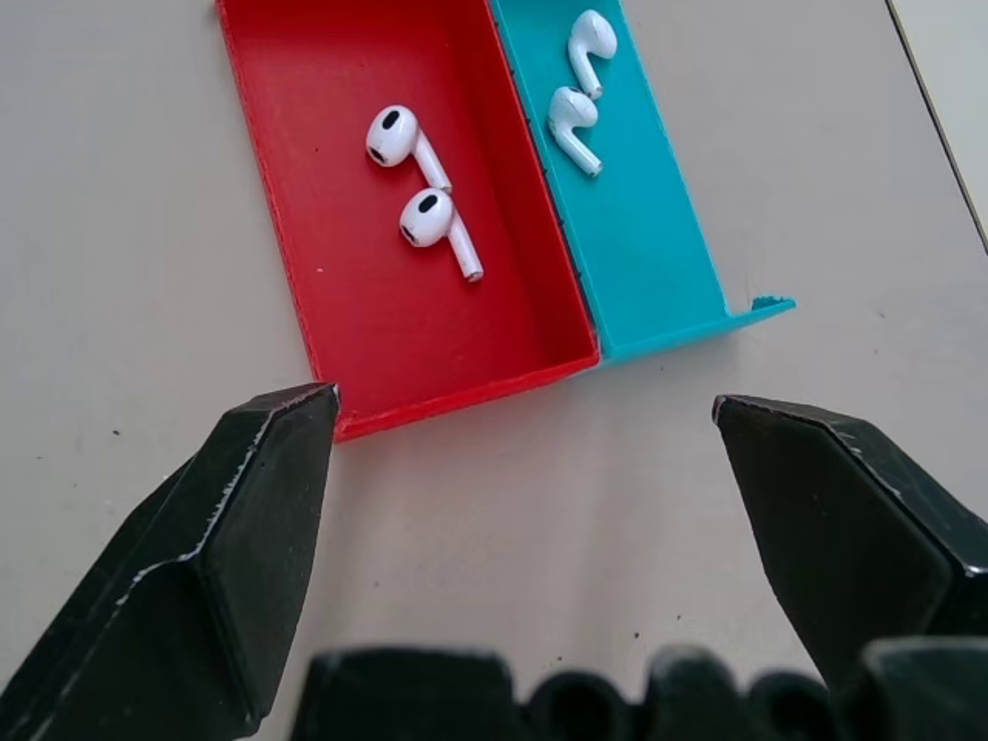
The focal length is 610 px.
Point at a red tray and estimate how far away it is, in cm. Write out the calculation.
Pixel: (417, 343)
Endpoints: (275, 222), (534, 150)
Apparent size = sqrt((534 - 275)**2 + (222 - 150)**2) = 269 px
Real size ~ 8.1 cm
Distance from the camera = focal length * real size / apparent size = 610 * 8.1 / 269 = 18.4 cm
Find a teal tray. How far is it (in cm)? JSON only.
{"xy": [646, 270], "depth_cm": 21.5}
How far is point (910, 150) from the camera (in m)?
0.28
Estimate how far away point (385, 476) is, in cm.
17.2
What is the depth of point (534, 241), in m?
0.19
